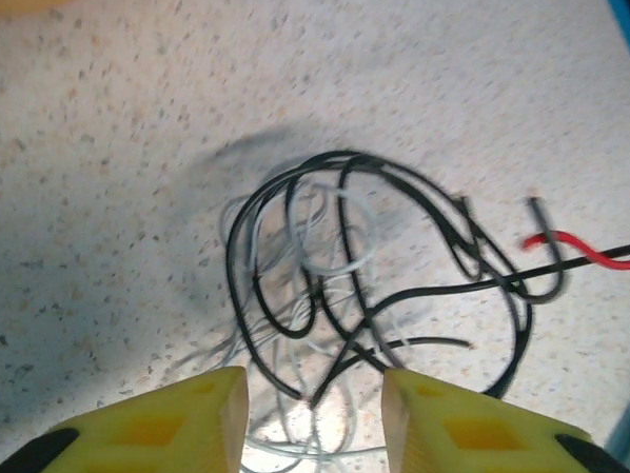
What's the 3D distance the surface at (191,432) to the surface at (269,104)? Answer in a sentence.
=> Measured point to point, the surface at (191,432) and the surface at (269,104) are 16.5 cm apart.
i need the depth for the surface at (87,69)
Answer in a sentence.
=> The surface at (87,69) lies at roughly 16.1 cm from the camera.
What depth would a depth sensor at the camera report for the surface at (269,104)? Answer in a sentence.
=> From where the picture was taken, the surface at (269,104) is about 19.8 cm away.
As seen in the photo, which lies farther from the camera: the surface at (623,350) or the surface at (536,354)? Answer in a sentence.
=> Of the surface at (623,350) and the surface at (536,354), the one farther from the camera is the surface at (623,350).
